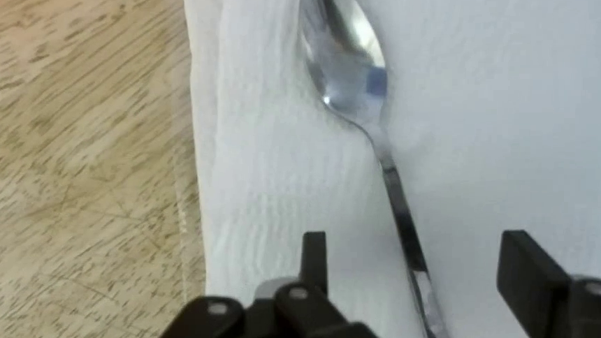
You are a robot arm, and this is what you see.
the silver teaspoon at x=390, y=178 further than 3.2 inches from cam Yes.
the spot at x=563, y=204 further than 9 inches from cam No.
the spot at x=342, y=95 further than 14 inches from cam No.
the white paper napkin at x=499, y=153 further than 10 inches from cam No.
